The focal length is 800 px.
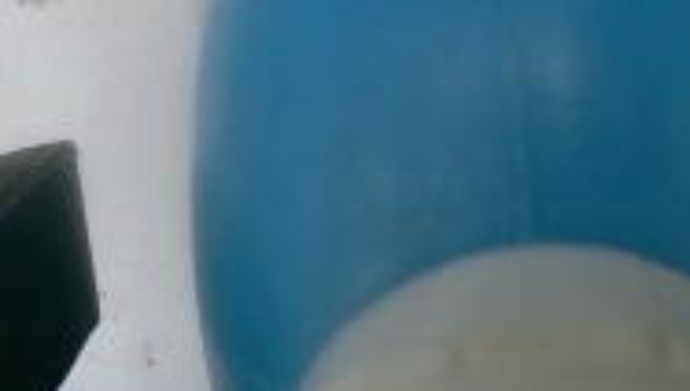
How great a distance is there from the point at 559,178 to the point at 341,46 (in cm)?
2.4

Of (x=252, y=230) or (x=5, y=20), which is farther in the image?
(x=5, y=20)

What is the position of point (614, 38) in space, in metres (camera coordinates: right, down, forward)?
(0.025, -0.014, 0.071)

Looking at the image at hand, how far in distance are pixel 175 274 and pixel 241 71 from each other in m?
0.227

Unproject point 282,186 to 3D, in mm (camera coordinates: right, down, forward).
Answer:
(-6, -1, 78)

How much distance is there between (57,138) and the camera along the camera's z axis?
28.6 cm

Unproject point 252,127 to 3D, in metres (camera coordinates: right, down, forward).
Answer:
(-0.009, -0.007, 0.079)

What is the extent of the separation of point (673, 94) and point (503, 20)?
1.7 centimetres

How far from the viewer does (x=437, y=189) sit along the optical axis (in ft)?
0.237

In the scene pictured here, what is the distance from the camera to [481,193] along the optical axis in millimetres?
72

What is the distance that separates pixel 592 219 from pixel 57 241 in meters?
0.056

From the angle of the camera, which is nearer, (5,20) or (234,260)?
(234,260)

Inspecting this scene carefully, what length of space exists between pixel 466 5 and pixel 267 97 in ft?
0.070

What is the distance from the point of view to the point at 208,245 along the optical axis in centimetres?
8.1

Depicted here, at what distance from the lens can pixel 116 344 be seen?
12.17 inches

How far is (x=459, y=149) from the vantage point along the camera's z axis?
7.2 centimetres

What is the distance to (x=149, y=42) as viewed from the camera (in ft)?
0.888

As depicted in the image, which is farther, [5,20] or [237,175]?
[5,20]

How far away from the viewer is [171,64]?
0.272 metres

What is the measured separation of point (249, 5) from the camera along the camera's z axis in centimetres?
8.1
